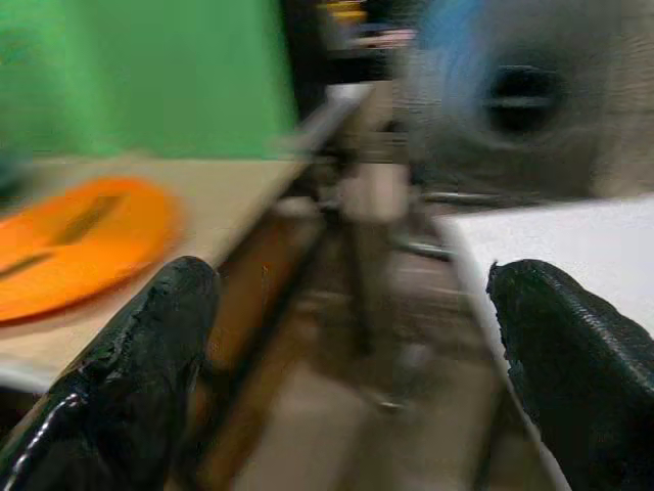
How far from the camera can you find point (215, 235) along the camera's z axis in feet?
1.213

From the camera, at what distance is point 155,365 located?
7.0 cm

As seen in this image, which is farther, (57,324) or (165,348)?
(57,324)

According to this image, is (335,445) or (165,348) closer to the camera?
(165,348)

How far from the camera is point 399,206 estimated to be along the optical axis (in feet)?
2.892

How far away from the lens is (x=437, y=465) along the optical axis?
786mm

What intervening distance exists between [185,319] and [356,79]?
81.6 cm

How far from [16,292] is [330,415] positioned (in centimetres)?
70.6

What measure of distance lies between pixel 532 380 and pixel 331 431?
869mm

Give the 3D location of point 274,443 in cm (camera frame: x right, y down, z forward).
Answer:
(-11.2, 42.1, 86.3)

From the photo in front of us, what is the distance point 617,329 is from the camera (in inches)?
2.63

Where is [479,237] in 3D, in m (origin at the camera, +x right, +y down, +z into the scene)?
(0.124, -0.003, 0.340)

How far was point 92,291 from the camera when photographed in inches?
12.40

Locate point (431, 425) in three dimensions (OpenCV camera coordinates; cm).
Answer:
(21.2, 37.5, 84.6)

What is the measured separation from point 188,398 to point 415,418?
87.6 centimetres

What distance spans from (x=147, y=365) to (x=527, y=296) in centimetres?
7.3

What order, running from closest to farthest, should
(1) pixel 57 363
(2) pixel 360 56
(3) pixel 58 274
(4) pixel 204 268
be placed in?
(4) pixel 204 268 → (1) pixel 57 363 → (3) pixel 58 274 → (2) pixel 360 56

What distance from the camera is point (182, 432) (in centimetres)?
7.7

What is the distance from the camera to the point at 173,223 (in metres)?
0.390

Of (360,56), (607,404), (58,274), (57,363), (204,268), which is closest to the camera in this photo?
(607,404)

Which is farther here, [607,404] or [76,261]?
[76,261]

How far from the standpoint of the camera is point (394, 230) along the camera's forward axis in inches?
33.08
